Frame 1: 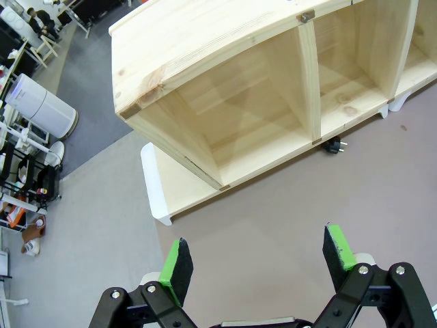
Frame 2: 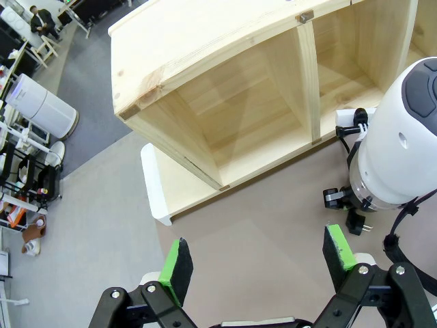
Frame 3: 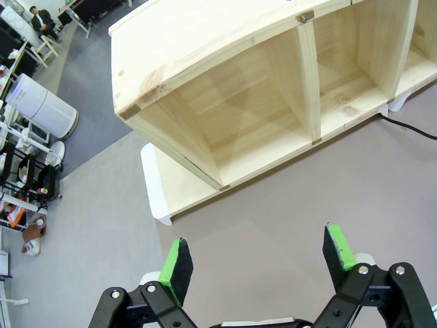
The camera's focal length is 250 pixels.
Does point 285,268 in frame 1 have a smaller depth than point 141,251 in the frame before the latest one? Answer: yep
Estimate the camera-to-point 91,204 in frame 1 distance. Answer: 68.6 in
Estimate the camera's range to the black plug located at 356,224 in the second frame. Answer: 14.5 in
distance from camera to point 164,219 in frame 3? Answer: 19.9 in
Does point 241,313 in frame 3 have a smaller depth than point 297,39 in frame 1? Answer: nope
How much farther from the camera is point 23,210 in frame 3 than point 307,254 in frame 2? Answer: 56.0 in
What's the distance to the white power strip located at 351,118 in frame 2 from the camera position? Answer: 12.2 in
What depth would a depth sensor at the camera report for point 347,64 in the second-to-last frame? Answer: 17.4 in
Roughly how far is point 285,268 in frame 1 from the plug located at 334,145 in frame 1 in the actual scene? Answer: 10.0 in
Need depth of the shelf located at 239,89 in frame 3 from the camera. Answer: 19.6 in
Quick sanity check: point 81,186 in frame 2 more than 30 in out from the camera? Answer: yep
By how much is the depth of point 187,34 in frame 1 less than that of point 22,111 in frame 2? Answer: 58.1 in
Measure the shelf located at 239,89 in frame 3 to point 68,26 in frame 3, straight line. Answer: 224.2 in
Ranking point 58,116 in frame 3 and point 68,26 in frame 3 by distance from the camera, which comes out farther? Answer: point 68,26 in frame 3
